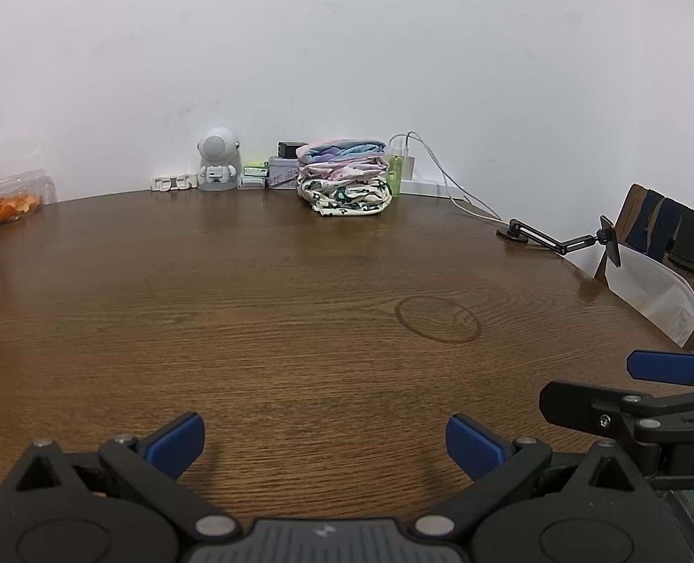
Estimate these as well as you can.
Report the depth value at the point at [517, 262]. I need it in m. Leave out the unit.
0.50
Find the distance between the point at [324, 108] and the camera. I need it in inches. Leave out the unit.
30
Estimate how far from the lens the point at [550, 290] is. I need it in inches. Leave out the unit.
17
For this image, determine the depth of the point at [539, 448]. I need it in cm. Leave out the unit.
8
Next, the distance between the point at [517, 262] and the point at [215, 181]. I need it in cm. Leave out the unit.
59
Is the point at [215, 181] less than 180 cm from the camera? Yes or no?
Yes
